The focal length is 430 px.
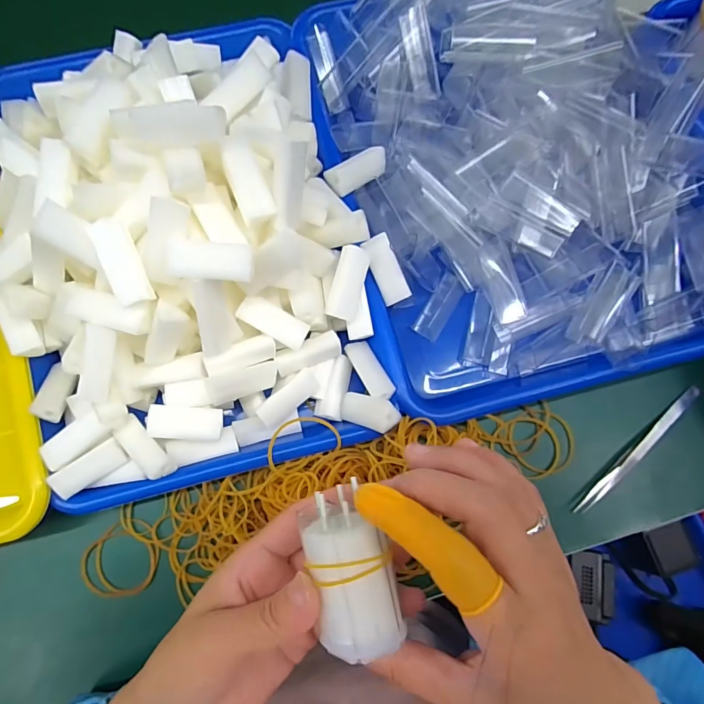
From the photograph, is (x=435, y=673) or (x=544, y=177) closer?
(x=435, y=673)

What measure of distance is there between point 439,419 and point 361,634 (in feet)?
0.485

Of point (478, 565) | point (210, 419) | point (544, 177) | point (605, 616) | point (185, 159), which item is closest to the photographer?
point (478, 565)

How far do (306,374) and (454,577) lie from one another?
161mm

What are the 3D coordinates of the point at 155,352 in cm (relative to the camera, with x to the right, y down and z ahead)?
(-12.2, 0.1, 25.5)

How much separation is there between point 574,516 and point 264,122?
339 millimetres

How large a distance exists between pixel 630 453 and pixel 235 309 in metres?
0.300

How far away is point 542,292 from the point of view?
1.060 feet

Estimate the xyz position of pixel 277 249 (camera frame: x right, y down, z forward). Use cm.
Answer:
(-4.3, -5.5, 24.5)

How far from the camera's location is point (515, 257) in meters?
0.330

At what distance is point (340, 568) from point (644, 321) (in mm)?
287

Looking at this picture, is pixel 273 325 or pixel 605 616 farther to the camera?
pixel 605 616

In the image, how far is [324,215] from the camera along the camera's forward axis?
28.5 cm

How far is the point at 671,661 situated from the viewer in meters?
0.262

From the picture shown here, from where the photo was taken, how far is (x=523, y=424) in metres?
0.327

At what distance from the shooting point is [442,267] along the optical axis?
1.085 ft

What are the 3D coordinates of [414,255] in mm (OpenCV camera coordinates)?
(44, -68, 330)

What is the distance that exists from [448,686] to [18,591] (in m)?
0.286

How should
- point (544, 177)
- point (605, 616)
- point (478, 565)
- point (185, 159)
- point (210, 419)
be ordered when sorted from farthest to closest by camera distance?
point (605, 616) → point (544, 177) → point (210, 419) → point (185, 159) → point (478, 565)

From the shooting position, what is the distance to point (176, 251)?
0.231 metres

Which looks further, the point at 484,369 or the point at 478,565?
the point at 484,369

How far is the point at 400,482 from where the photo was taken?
17.9cm

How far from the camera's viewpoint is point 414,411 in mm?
285
